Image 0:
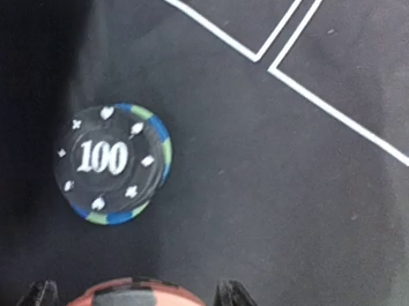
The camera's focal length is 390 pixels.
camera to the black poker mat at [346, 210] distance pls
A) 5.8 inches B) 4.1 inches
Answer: A
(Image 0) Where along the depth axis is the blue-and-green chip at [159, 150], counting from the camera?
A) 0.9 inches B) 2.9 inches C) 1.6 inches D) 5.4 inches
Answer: D
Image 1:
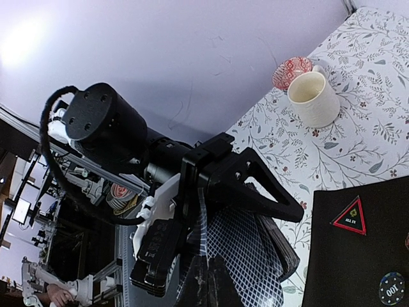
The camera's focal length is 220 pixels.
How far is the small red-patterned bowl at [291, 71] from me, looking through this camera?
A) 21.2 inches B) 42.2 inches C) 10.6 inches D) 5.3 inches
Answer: A
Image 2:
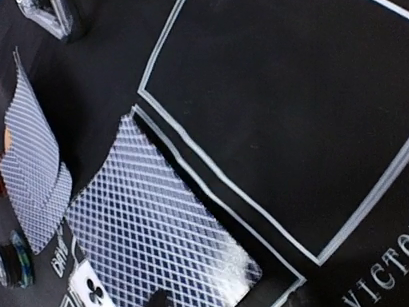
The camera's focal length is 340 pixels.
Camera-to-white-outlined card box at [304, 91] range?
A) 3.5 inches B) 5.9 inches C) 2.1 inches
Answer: A
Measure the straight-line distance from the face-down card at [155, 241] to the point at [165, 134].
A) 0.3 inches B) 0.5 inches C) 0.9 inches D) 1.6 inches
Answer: D
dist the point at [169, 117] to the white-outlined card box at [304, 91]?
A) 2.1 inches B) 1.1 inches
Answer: A
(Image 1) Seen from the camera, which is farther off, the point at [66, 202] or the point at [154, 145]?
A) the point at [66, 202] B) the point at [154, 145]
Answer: A
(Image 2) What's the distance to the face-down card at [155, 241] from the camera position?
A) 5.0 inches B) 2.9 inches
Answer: A
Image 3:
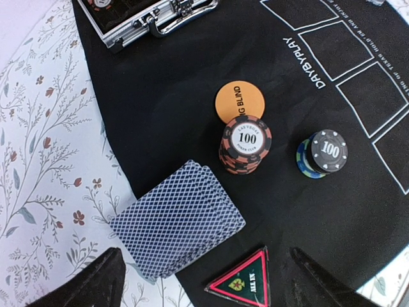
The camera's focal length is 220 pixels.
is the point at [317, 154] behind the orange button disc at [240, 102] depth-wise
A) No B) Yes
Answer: A
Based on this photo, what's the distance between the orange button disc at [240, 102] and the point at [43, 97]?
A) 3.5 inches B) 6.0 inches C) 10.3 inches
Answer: C
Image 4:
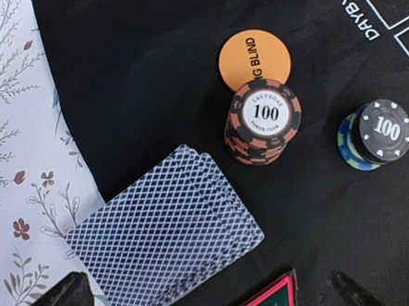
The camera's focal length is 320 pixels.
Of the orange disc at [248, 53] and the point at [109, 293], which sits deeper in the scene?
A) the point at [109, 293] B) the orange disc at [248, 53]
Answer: B
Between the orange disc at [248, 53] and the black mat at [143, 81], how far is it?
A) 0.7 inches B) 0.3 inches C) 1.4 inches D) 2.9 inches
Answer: D
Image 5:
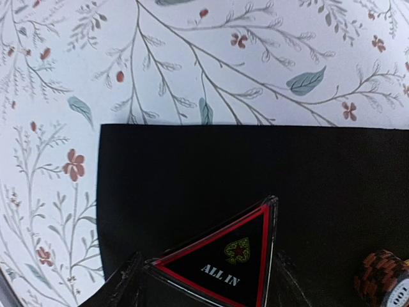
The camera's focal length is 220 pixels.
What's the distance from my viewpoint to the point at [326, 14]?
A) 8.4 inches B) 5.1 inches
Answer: B
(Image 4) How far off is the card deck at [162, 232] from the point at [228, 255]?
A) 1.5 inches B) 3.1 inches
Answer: A
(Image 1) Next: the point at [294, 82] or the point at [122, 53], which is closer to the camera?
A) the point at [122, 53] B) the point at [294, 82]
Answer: B
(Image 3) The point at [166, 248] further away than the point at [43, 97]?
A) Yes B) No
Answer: B
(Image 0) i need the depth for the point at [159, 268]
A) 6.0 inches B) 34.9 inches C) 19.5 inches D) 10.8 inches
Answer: A
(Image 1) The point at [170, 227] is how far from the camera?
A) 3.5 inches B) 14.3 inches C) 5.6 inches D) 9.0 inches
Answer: C
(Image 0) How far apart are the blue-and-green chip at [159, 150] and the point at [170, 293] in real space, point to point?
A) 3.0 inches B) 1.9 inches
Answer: A
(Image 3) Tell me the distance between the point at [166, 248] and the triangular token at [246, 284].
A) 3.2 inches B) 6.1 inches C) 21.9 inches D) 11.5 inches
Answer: A
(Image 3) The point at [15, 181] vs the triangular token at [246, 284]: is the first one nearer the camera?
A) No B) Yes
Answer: A
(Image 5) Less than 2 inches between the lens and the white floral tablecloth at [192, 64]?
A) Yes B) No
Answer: B
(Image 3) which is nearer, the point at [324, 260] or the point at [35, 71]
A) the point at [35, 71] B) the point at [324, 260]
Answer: B
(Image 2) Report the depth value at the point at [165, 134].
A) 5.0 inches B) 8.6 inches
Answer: A
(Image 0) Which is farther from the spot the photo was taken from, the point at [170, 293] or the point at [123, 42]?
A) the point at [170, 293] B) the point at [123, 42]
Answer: B
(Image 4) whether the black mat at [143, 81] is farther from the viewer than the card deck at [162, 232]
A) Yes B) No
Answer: A
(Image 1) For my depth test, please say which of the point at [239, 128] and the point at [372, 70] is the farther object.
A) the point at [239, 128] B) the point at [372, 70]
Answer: A
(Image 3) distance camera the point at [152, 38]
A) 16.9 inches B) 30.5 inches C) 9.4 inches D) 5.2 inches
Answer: C
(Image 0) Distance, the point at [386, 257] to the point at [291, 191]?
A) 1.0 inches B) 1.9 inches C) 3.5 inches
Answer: B
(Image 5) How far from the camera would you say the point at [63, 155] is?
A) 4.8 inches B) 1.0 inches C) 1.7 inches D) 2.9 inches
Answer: A
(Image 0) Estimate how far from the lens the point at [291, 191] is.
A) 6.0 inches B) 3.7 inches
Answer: A
